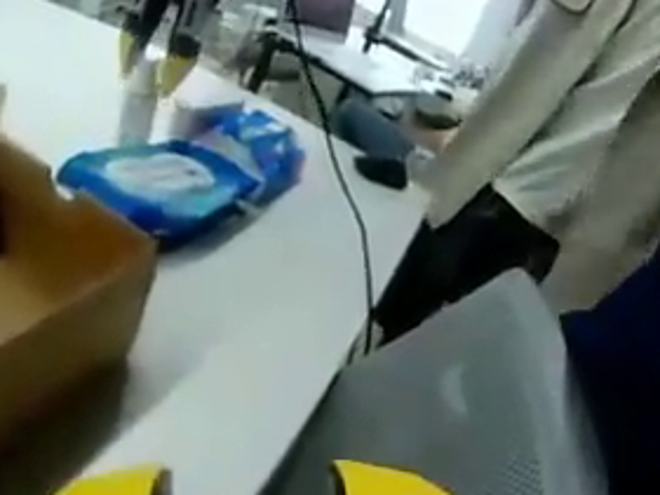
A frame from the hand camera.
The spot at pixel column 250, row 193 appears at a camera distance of 49 cm.
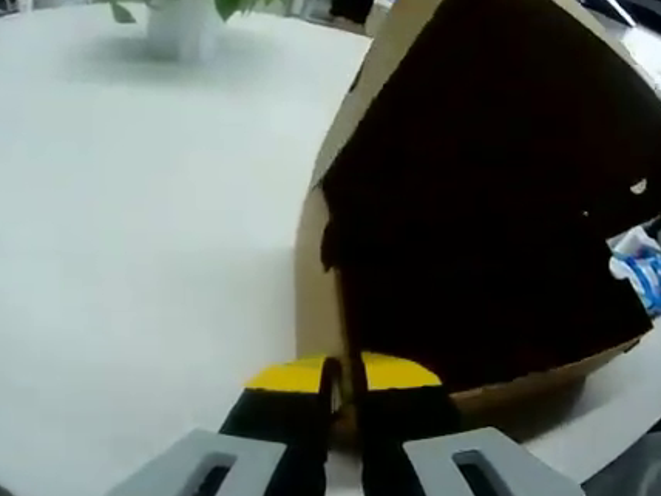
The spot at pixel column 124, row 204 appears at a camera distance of 24 cm.
